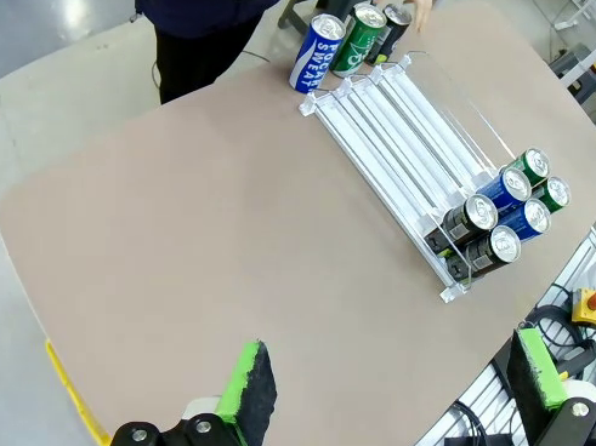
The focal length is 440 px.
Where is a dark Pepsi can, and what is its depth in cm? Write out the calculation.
Pixel: (529, 219)
Edge pixels: (518, 208), (537, 235)
Size in pixels = √((537 − 518)² + (235 − 208)²) = 33 px
True size ≈ 4.6 cm
Depth = focal length × true size ÷ size in pixels = 440 × 4.6 ÷ 33 = 61.3 cm
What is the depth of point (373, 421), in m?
0.54
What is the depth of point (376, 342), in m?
0.58
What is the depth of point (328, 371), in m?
0.54
